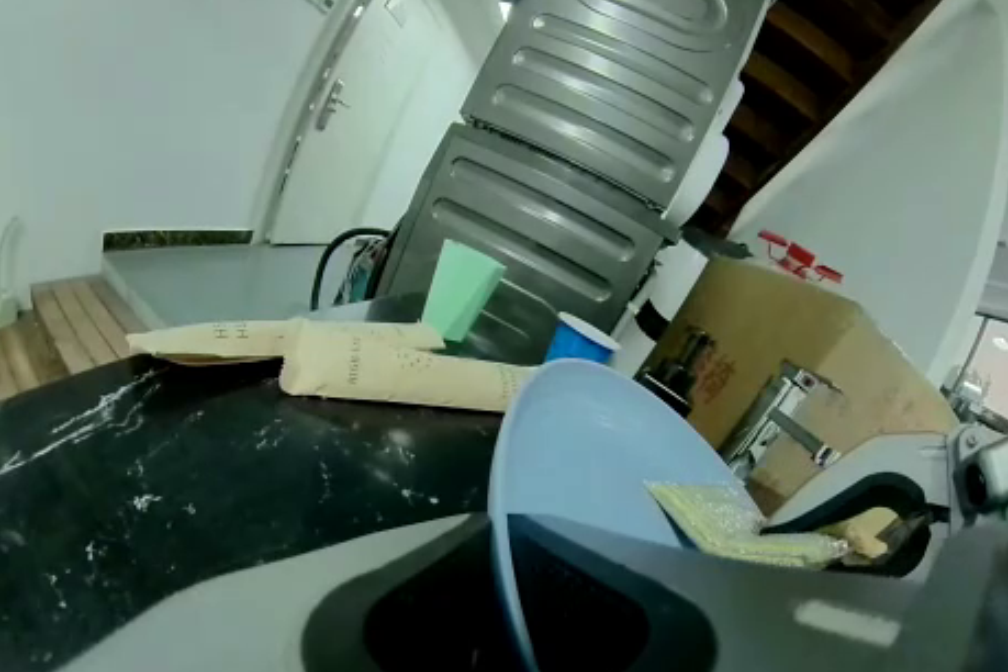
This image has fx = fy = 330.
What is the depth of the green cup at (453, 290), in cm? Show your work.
Physical size: about 5.7 cm
Edges: (433, 280), (484, 306)
Size in pixels = sqrt((484 - 433)^2 + (306 - 280)^2) = 57 px
Distance from the camera = focal length * physical size / size in pixels = 330 * 5.7 / 57 = 33.0 cm
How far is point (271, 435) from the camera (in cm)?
13.4
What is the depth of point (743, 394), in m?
0.470
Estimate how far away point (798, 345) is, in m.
0.390
